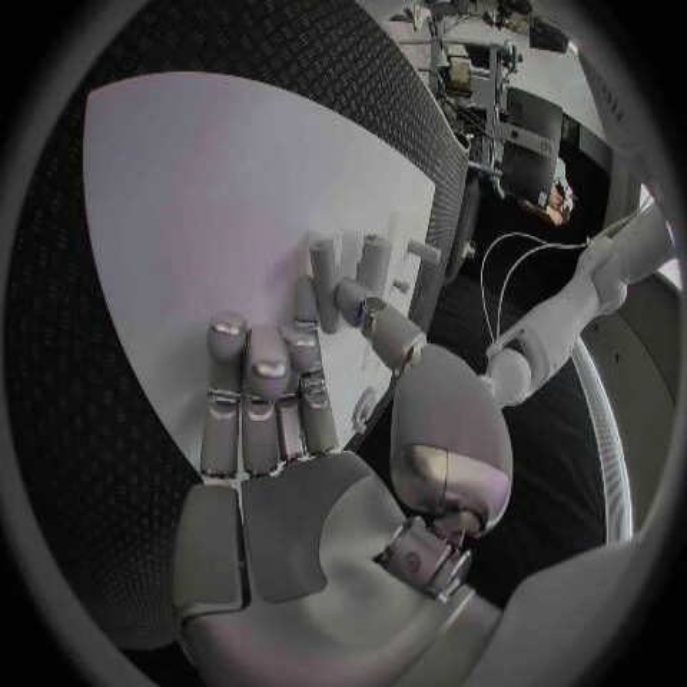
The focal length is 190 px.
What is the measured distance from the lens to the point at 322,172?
0.345 ft

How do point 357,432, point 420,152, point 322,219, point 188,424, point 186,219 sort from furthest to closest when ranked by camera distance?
1. point 357,432
2. point 420,152
3. point 322,219
4. point 188,424
5. point 186,219

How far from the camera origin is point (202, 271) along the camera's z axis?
0.075m

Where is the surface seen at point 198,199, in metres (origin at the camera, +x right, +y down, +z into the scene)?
(-0.061, -0.050, 0.061)

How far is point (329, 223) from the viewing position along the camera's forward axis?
0.127 metres

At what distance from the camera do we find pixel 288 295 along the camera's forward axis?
12.4 cm

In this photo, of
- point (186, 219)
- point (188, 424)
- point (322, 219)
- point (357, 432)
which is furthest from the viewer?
point (357, 432)

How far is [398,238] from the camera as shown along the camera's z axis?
218mm

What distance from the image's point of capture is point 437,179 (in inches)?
10.45

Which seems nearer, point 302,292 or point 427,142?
point 302,292

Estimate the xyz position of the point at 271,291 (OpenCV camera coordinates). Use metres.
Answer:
(-0.041, -0.025, 0.112)

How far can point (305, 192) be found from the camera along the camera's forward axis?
103 mm

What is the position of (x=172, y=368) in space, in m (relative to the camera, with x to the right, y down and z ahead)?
(-0.085, 0.011, 0.076)

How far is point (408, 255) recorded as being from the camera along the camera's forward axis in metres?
0.260

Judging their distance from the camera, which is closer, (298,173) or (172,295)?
(172,295)

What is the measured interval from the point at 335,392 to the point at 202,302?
0.594ft

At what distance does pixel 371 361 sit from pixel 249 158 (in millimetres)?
262

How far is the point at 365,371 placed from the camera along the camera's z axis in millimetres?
293

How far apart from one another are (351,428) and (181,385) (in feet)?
1.010

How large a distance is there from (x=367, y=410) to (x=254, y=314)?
27.0cm

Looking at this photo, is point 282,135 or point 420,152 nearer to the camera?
point 282,135

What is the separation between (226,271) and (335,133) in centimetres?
9.9

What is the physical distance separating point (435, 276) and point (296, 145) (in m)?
0.508
